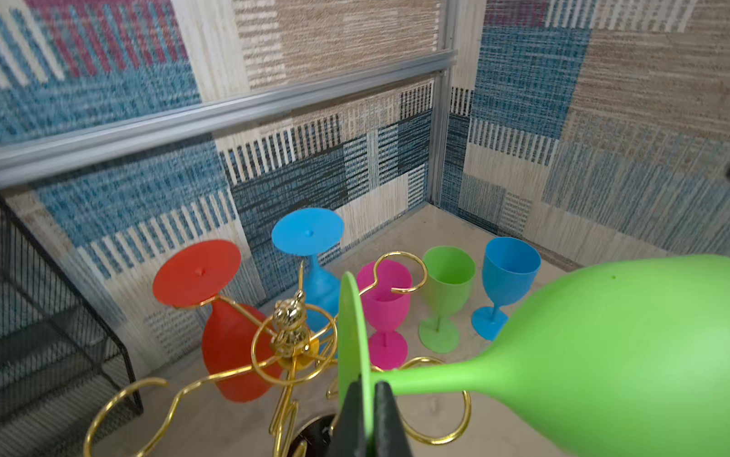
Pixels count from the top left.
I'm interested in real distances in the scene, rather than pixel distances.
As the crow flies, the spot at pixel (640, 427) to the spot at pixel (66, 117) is 21.3 inches.
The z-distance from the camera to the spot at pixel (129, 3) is 14.0 inches.
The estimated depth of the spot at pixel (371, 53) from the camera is 24.1 inches.
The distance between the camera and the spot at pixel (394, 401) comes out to 3.3 inches.
